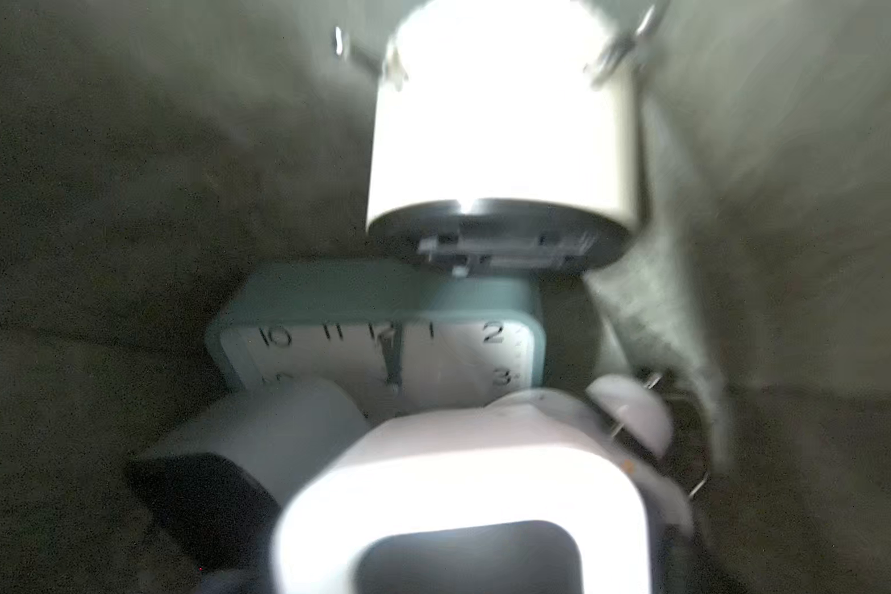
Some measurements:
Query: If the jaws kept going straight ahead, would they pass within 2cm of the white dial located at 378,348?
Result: No
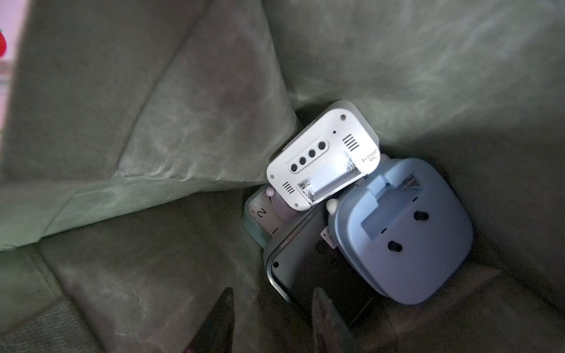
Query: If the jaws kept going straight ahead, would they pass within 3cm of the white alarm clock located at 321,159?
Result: No
